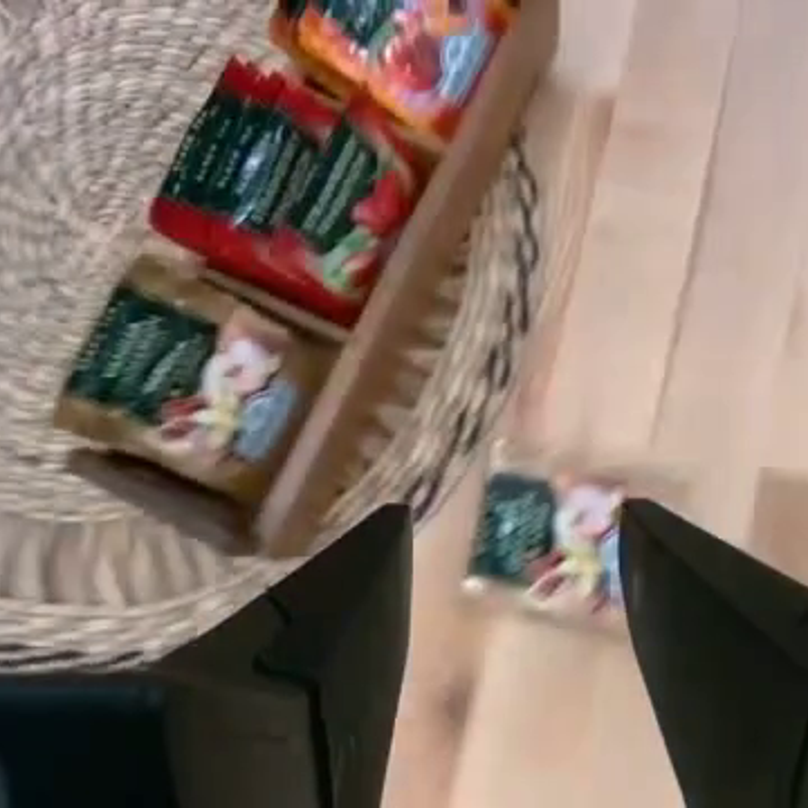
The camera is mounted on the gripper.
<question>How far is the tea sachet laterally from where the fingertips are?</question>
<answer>2.4 cm right</answer>
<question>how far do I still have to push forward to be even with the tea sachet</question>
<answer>15.3 cm</answer>
